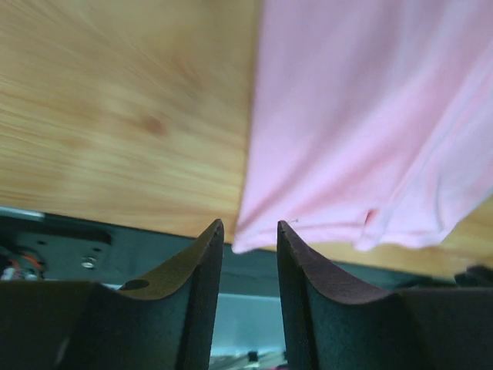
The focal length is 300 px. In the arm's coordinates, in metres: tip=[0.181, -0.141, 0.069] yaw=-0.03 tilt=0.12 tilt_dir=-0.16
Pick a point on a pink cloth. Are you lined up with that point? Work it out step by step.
Pink cloth: at (372, 142)
Going straight down, the gripper lands at: (238, 145)
Gap right in the image ≈ 0.088 m
Gap up in the image ≈ -0.005 m
Image right, in the arm's axes = (cos(yaw), sin(yaw)) = (cos(-0.03), sin(-0.03)) = (1.000, -0.030)
Image up, in the arm's axes = (-sin(yaw), cos(yaw)) = (0.030, 1.000)
Move = gap right × image right + gap up × image up = 0.088 × (1.000, -0.030) + (-0.005) × (0.030, 1.000) = (0.088, -0.008) m
Target = tip + move = (0.181, -0.141) + (0.088, -0.008) = (0.269, -0.149) m
Length of the move = √(0.088² + (-0.008)²) = 0.088 m
Lined up (within 0.02 m)? 0.088 ≥ 0.02, so no
